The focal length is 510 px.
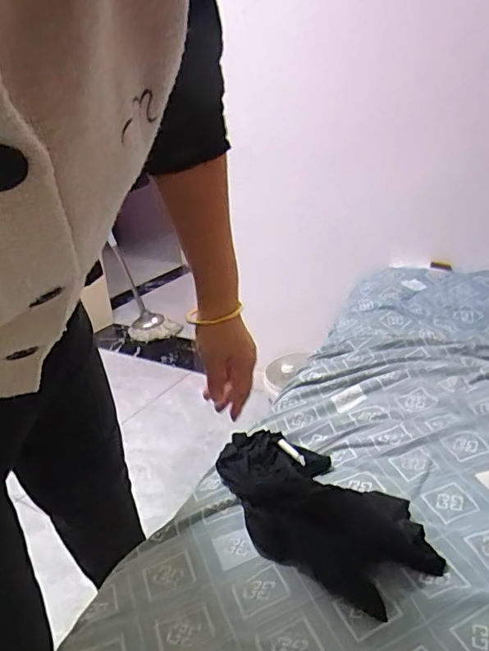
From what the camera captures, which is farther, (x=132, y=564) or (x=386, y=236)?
(x=386, y=236)

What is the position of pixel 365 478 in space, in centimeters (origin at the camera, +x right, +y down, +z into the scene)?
(17.3, 21.9, 73.5)

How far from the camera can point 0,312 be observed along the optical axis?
24.6 cm

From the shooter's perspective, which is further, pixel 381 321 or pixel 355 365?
pixel 381 321

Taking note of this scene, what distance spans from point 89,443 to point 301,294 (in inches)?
41.90

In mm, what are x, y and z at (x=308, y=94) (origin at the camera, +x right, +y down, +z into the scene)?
(226, -812, 1809)

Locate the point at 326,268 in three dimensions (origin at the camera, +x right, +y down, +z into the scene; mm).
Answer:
(265, -183, 1653)

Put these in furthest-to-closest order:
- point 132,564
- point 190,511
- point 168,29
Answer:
point 190,511 > point 132,564 > point 168,29

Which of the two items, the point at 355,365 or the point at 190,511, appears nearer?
the point at 190,511

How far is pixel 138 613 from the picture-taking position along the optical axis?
0.581 meters

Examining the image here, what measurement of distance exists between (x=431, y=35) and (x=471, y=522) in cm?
132.2

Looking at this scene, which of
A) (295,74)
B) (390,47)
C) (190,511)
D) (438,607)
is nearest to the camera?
(438,607)

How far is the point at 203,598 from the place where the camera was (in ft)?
1.953

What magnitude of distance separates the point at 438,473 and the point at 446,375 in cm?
27.2

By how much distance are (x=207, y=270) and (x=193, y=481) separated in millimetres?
1112

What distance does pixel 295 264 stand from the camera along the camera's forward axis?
1.715 meters

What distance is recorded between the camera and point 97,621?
56.1 centimetres

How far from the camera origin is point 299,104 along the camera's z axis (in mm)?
1817

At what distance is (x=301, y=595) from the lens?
1.879ft

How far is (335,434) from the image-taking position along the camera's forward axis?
33.55 inches

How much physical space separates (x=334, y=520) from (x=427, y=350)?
1.837ft

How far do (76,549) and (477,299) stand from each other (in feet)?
3.503

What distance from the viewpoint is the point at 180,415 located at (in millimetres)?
1807
